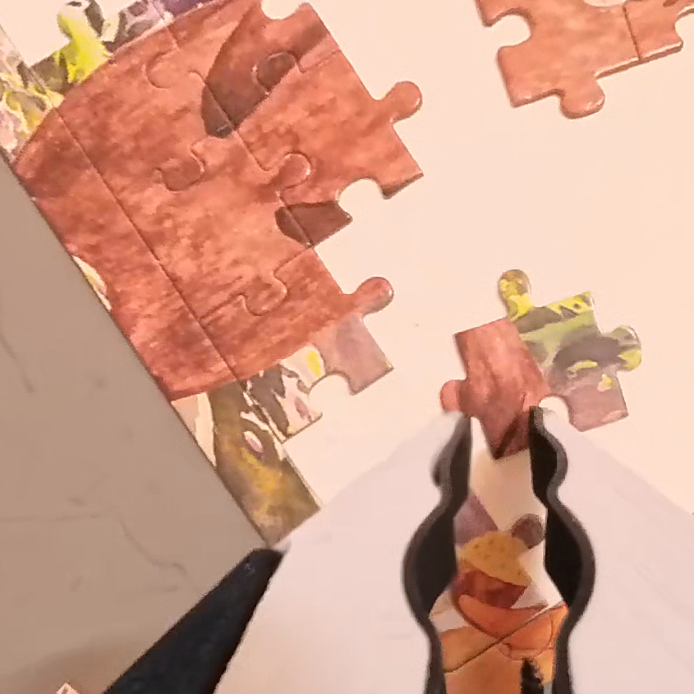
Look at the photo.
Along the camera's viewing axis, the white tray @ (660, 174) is 15.7 cm out.
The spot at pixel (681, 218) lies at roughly 15.4 cm from the camera.
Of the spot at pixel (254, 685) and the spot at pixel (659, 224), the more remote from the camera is the spot at pixel (659, 224).
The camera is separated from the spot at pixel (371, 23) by 17.7 cm.
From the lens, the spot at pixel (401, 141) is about 17.0 cm away.
